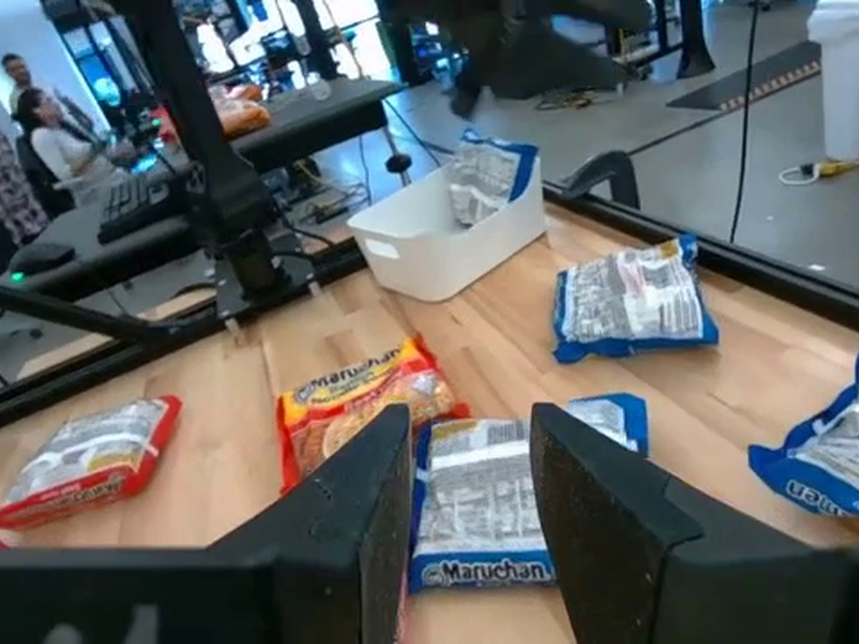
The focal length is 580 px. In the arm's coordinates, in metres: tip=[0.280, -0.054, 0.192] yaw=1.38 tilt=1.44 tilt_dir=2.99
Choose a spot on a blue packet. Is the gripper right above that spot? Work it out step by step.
Blue packet: pixel (480, 492)
Spot straight below the gripper: below the image
Gap right in the image ~ -0.027 m
Gap up in the image ~ 0.154 m
Image right, in the arm's axes = (cos(yaw), sin(yaw)) = (cos(1.38), sin(1.38)) = (0.190, 0.982)
Image up, in the arm's axes = (-sin(yaw), cos(yaw)) = (-0.982, 0.190)
Move = gap right * image right + gap up * image up = -0.027 * (0.190, 0.982) + 0.154 * (-0.982, 0.190) = (-0.156, 0.003) m
Target = tip + move = (0.280, -0.054) + (-0.156, 0.003) = (0.124, -0.051) m
Distance to move = sqrt((-0.156)**2 + 0.003**2) = 0.156 m
Lined up (within 0.02 m)? 0.156 >= 0.02, so no
